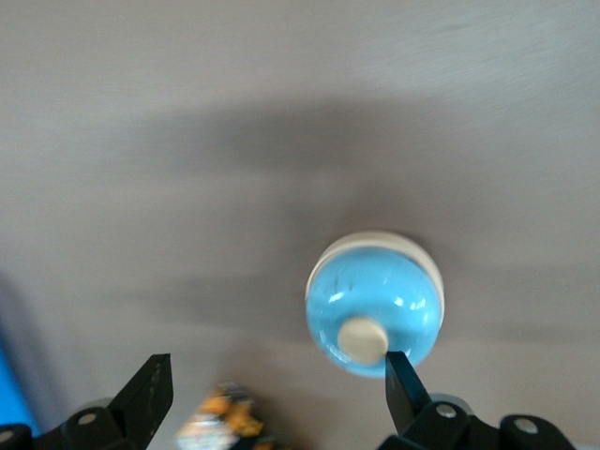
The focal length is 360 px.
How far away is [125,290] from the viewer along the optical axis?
22.2cm

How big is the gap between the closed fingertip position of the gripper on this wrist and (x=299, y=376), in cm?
5.5

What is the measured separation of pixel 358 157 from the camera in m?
0.164

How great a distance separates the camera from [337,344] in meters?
0.151

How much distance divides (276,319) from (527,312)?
0.125 meters

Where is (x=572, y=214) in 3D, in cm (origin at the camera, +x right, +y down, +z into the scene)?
(11.3, -0.5, 15.0)

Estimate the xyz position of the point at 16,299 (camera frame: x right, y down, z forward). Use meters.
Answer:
(-0.197, 0.050, 0.247)

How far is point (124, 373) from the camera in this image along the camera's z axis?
0.804ft

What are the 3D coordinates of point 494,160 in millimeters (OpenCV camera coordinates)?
(81, -28, 151)

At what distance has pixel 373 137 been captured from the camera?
6.29 inches

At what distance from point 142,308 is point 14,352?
129 mm

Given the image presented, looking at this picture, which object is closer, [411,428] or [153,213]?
[411,428]

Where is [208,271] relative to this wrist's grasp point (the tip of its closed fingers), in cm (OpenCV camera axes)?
(-4.1, -3.5, 3.9)

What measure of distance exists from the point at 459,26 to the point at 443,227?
0.082 metres

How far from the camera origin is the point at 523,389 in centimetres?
18.0

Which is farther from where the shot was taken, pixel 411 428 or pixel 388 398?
pixel 388 398

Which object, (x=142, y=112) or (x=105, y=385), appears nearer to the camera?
(x=142, y=112)

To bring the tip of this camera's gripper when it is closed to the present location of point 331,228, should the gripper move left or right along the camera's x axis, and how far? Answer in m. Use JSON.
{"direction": "right", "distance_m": 0.025}

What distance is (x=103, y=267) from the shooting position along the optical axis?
220 mm

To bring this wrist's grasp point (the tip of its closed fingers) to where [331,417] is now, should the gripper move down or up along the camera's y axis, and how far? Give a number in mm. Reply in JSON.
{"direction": "down", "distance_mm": 54}

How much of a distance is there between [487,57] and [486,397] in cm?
16.3

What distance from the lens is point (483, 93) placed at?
144 mm

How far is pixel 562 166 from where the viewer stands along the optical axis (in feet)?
0.478

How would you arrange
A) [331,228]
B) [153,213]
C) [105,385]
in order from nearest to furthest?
1. [331,228]
2. [153,213]
3. [105,385]

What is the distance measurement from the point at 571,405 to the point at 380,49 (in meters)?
0.191

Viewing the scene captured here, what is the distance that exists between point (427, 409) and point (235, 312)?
12.6 centimetres

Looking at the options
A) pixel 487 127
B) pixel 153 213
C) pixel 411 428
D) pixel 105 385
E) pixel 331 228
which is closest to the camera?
pixel 411 428
